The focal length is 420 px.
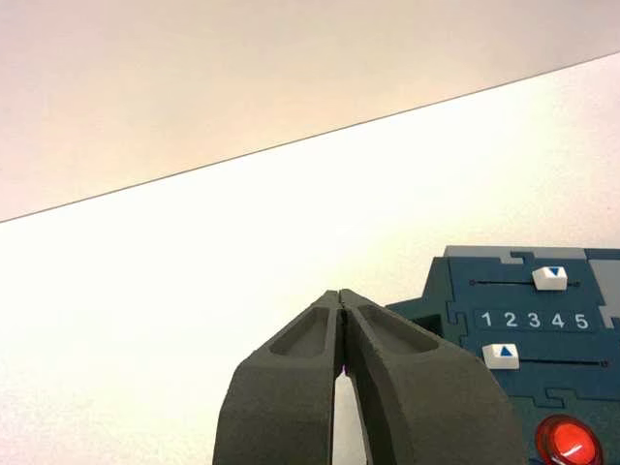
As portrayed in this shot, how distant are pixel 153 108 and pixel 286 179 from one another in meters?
0.129

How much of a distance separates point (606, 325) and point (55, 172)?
44.2cm

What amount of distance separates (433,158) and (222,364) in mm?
261

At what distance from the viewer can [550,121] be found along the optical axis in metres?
0.420

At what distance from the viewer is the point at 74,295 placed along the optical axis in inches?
12.73

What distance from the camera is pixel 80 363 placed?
0.288 metres

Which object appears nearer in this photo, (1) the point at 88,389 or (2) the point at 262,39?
(1) the point at 88,389

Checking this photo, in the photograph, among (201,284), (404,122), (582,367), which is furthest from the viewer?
(404,122)

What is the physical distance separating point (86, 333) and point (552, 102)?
1.598 ft

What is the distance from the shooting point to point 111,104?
34.4 cm

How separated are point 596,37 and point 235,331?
523mm

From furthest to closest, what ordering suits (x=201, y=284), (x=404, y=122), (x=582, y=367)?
(x=404, y=122)
(x=201, y=284)
(x=582, y=367)

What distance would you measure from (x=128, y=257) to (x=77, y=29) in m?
0.173

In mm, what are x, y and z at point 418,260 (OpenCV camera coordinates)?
(83, 21, 321)

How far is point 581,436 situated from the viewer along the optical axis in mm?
222

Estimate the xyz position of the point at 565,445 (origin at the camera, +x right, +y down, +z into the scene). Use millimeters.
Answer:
(136, 113, 220)

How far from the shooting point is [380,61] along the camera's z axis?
40.3cm

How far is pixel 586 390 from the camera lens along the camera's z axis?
0.244m

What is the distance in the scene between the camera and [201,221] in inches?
14.30

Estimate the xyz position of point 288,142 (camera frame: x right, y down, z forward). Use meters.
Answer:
(-0.022, -0.091, 0.426)

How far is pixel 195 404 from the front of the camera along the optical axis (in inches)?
10.43

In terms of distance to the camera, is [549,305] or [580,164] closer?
[549,305]

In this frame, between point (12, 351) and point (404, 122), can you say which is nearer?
point (12, 351)
